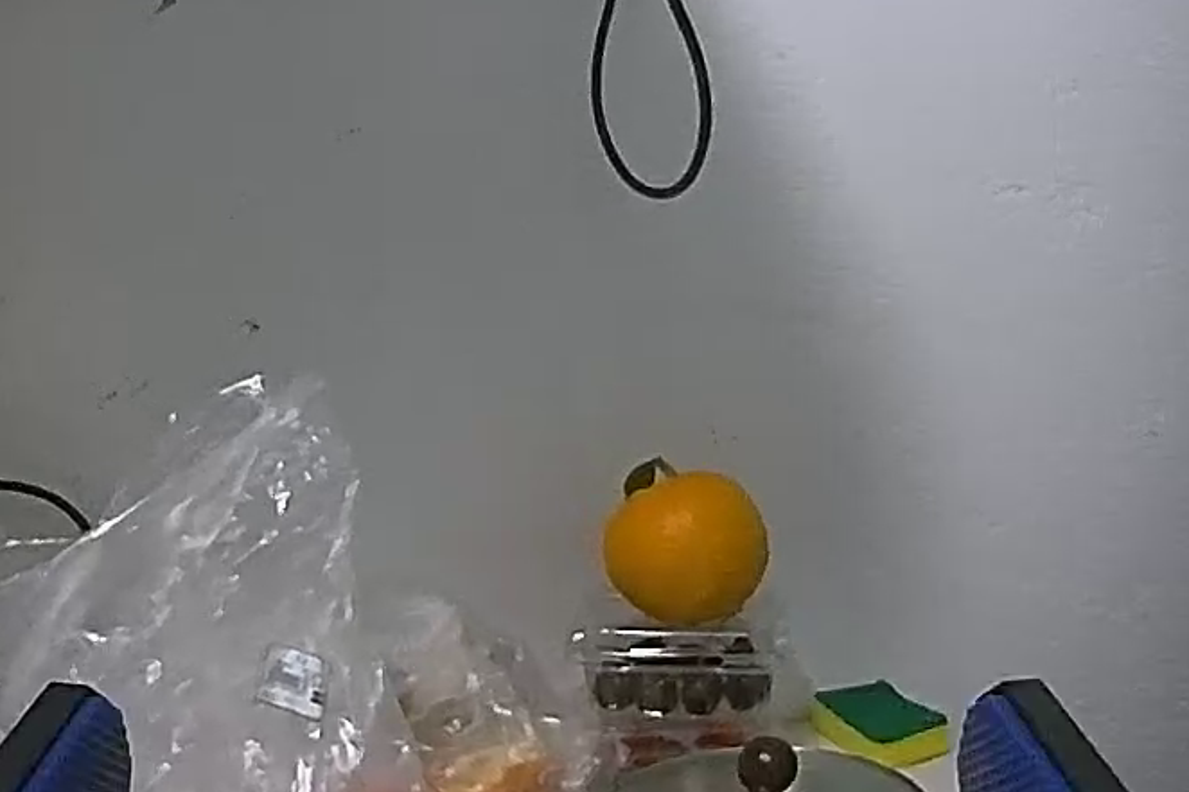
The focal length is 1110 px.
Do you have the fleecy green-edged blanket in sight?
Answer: no
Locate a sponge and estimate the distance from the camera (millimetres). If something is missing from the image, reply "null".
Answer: [879, 721], 699 mm
